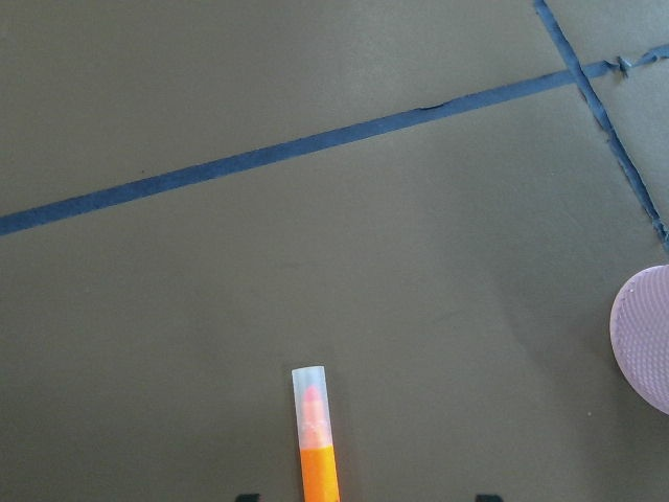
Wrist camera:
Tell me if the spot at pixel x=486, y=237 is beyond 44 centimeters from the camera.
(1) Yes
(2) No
2
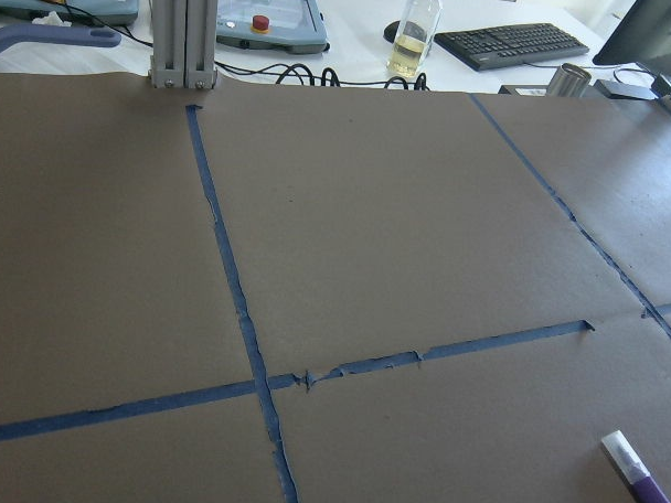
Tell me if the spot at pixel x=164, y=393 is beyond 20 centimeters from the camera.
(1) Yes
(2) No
1
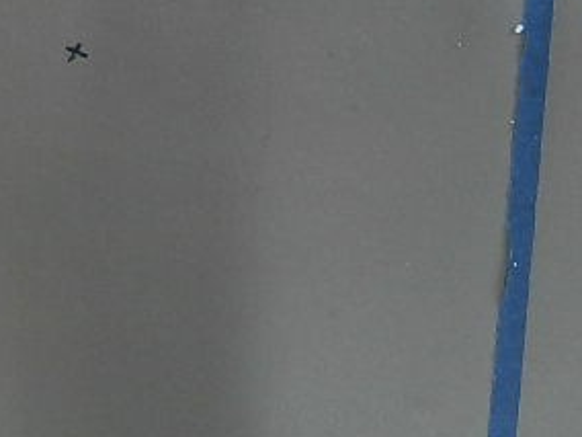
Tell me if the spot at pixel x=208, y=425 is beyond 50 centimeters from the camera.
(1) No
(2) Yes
1
